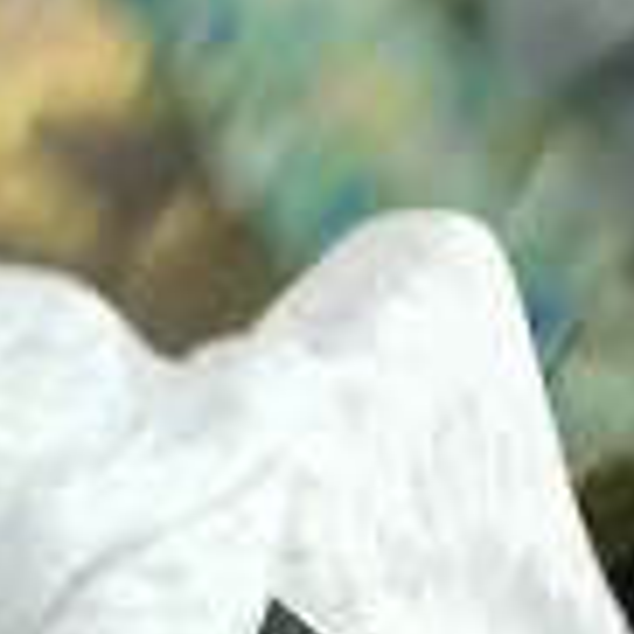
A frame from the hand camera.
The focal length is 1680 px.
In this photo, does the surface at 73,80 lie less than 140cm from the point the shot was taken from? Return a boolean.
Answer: true
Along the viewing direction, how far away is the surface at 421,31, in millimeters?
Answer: 869mm
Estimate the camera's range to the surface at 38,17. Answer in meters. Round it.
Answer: 0.75m
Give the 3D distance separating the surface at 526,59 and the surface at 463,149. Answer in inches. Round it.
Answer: 3in
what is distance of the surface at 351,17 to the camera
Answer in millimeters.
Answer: 850mm
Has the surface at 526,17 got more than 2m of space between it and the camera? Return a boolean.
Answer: false
